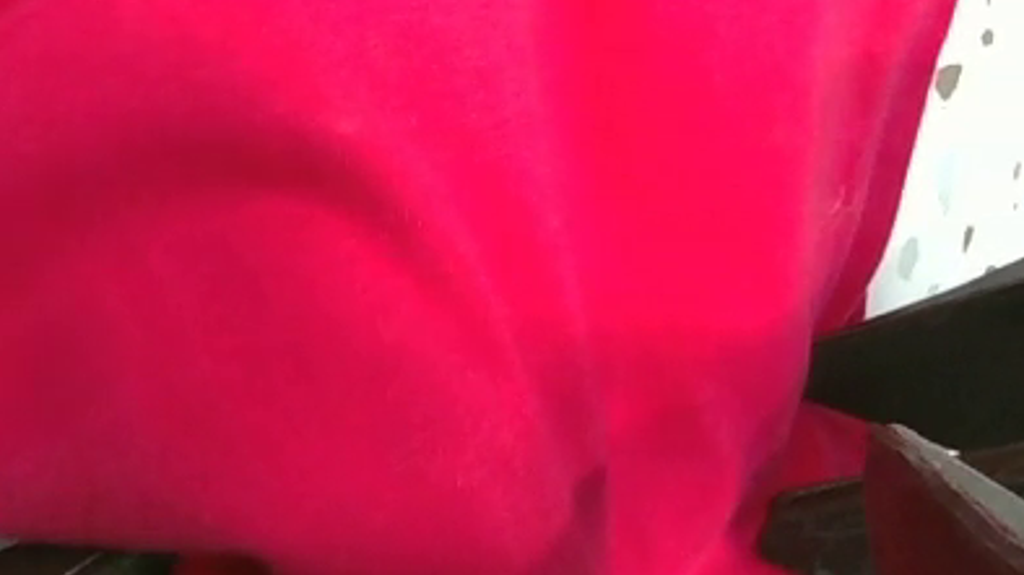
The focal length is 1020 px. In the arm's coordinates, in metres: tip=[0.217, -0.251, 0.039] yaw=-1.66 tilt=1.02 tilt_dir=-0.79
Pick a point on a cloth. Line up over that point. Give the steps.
Cloth: pixel (359, 79)
Where the gripper would land: (576, 449)
Offset right in the image ~ -0.042 m
Offset up in the image ~ 0.050 m
Image right, in the arm's axes = (cos(yaw), sin(yaw)) = (cos(-1.66), sin(-1.66)) = (-0.089, -0.996)
Image up, in the arm's axes = (-sin(yaw), cos(yaw)) = (0.996, -0.089)
Move = offset right * image right + offset up * image up = -0.042 * (-0.089, -0.996) + 0.050 * (0.996, -0.089) = (0.054, 0.037) m
Target = tip + move = (0.217, -0.251) + (0.054, 0.037) = (0.271, -0.214) m
Length of the move = sqrt(0.054**2 + 0.037**2) = 0.065 m
Lined up before moving (within 0.02 m)? 0.065 >= 0.02, so no
